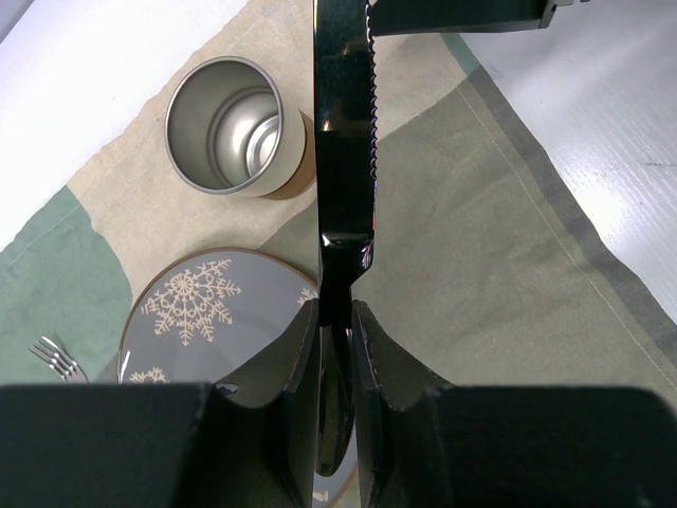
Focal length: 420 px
Not the pixel distance, the real one: how far is pixel (286,160) from pixel (207,318)?
approximately 154 millimeters
How far does the camera sit from pixel (327,35)?
approximately 117 millimeters
Depth of pixel (207,318) minus depth of pixel (404,36)?
approximately 50 millimeters
Compute the norm of the vector from pixel (627,213) to pixel (598,180).
approximately 26 millimeters
How far back from the lens is pixel (496,97)?
approximately 265 millimeters
How far is pixel (598,180) from me, looking through this camera?
approximately 251 millimeters
